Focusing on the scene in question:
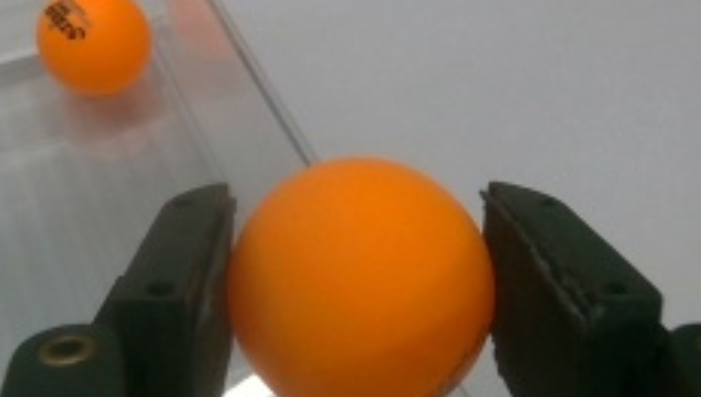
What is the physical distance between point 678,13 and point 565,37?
2.75 inches

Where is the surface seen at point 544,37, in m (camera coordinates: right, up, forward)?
(0.089, 0.075, 0.315)

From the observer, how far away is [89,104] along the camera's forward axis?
0.25m

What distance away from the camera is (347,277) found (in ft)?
0.28

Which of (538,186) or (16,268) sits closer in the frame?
(16,268)

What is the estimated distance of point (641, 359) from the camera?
0.240ft

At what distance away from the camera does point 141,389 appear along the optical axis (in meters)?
0.07

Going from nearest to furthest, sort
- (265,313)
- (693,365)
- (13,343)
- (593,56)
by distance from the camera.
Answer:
(693,365) → (265,313) → (13,343) → (593,56)

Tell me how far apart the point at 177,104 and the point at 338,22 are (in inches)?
3.35

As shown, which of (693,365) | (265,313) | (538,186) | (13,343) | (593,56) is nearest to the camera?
(693,365)

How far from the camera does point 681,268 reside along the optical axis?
0.26 meters

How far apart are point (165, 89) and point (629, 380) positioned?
0.22 metres

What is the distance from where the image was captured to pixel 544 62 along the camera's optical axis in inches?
12.04

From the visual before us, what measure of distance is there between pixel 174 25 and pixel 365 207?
21.5 cm

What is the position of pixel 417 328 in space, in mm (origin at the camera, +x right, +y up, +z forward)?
(8, -17, 85)

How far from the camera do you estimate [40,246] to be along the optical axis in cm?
21.4

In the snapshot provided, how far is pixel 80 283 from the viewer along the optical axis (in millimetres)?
210

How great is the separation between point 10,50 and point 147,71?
0.06 metres

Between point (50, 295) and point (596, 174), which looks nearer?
point (50, 295)

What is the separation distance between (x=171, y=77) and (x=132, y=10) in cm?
3.9

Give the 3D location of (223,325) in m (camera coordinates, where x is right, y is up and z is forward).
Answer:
(-0.018, -0.017, 0.089)

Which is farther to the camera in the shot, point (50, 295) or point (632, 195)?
point (632, 195)

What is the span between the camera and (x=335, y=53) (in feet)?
0.93
